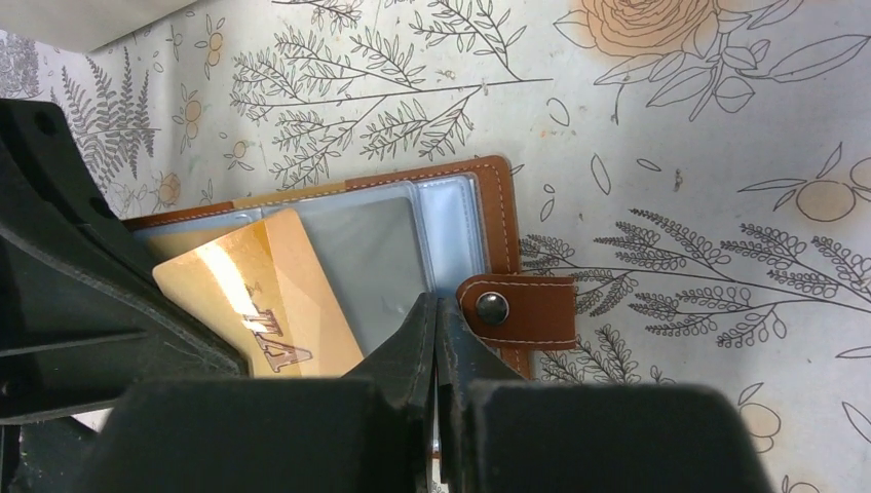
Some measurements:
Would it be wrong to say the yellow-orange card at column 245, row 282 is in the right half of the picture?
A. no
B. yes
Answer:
B
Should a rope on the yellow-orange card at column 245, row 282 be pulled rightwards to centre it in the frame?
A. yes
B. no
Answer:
A
